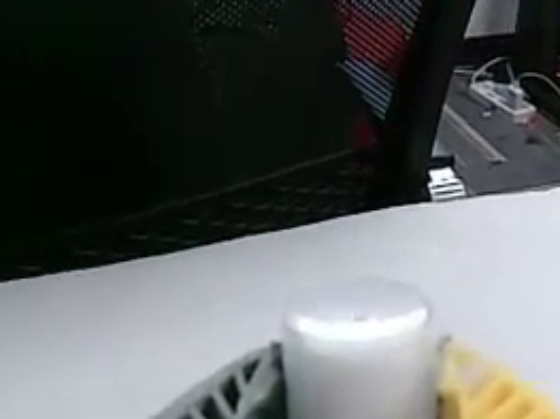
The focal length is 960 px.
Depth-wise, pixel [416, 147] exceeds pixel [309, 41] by 0.09m.
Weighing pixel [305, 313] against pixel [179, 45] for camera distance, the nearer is pixel [305, 313].
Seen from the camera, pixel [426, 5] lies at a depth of 0.56m.
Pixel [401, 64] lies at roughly 0.60m from the camera.
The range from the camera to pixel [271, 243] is 0.43m.
